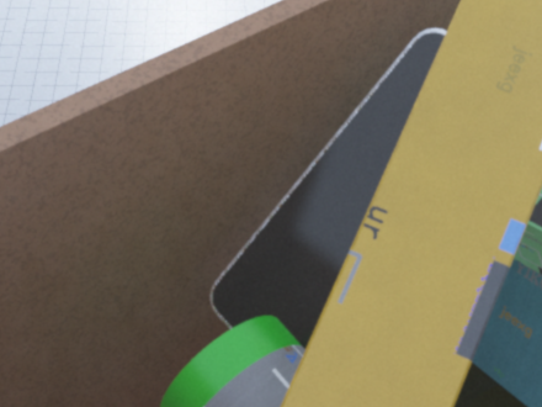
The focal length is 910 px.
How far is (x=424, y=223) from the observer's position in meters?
0.27

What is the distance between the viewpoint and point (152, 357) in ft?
1.40

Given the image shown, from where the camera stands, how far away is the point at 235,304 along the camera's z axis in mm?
385

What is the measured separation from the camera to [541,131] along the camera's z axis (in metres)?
0.27

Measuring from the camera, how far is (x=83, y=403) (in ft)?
1.35

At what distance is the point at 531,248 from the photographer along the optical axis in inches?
13.61

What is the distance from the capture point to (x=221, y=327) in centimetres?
45.3
